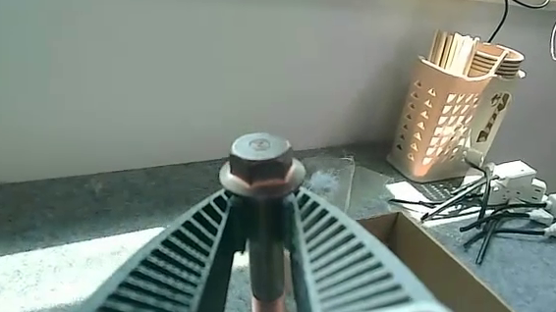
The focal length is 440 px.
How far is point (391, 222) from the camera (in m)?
0.441
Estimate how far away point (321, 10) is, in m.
0.542
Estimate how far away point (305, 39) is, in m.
0.550
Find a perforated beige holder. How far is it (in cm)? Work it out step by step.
Pixel: (442, 98)
Endpoints: (422, 182), (454, 74)
Span in the image = sqrt((454 - 422)**2 + (182 - 74)**2) = 113 px
Actual span ~ 15.5 cm
Depth = focal length * actual span / span in the image = 440 * 15.5 / 113 = 60.4 cm
